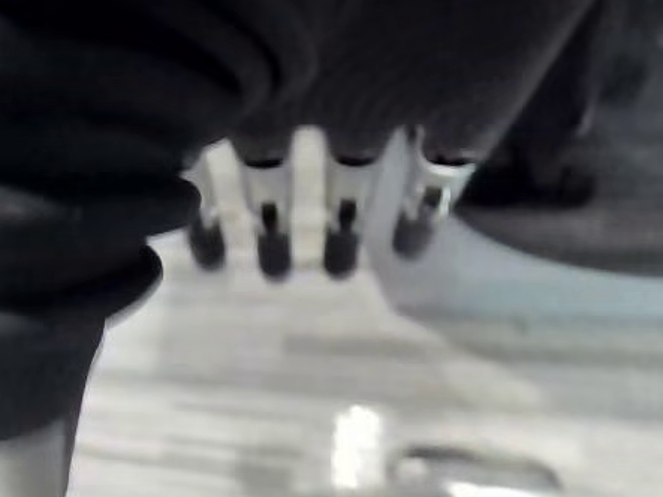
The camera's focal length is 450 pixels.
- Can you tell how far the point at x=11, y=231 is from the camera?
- about 1.6 inches
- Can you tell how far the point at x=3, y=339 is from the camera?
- about 1.8 inches
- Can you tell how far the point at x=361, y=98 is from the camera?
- about 2.5 inches
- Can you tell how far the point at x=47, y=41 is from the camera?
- about 1.4 inches
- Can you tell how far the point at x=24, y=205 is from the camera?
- about 1.6 inches
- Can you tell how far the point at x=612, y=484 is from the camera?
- about 7.0 inches
